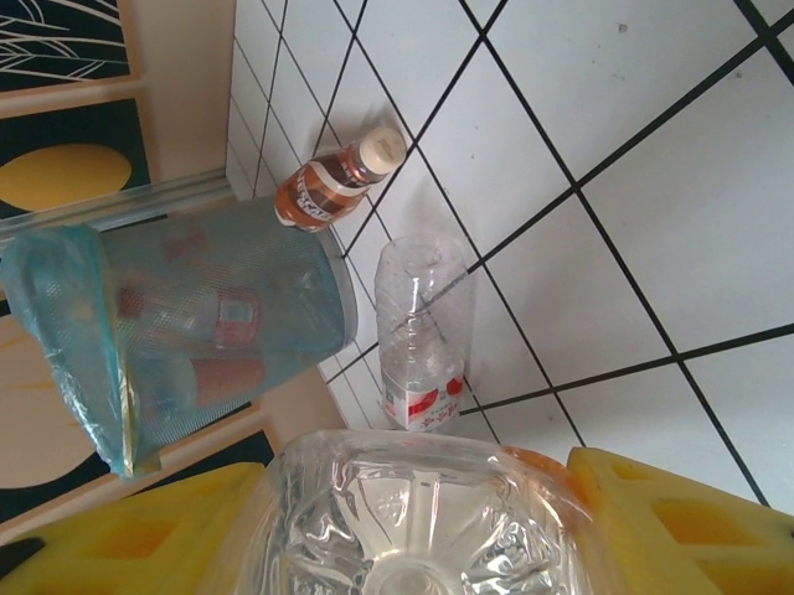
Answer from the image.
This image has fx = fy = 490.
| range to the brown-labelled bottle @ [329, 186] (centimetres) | 39.8 |
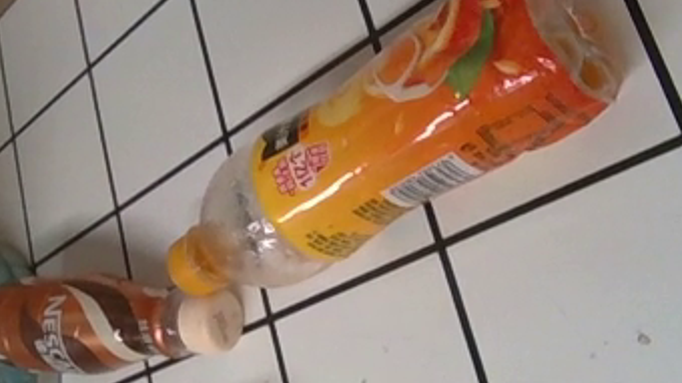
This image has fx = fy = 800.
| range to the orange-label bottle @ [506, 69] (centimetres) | 24.4 |
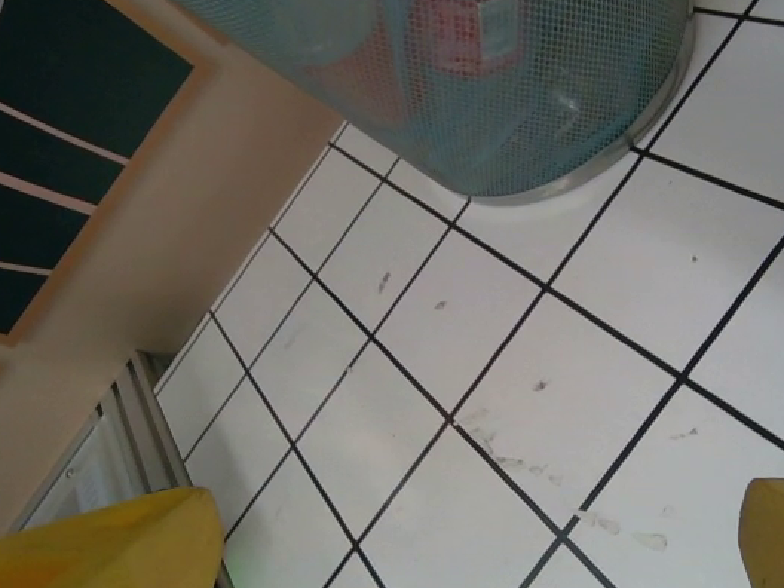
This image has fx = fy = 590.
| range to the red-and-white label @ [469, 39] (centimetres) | 26.9 |
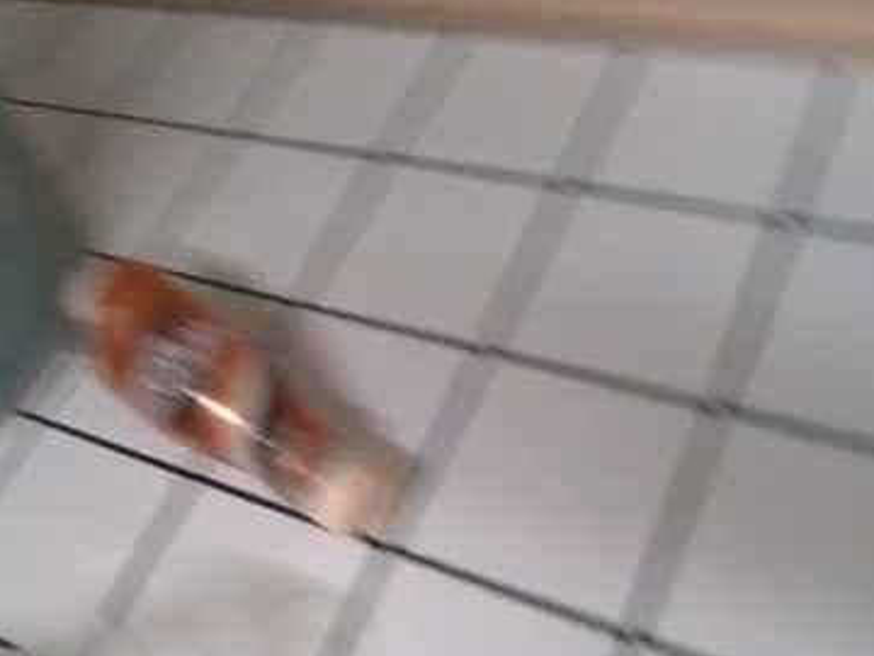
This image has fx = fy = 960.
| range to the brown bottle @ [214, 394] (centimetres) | 38.6 |
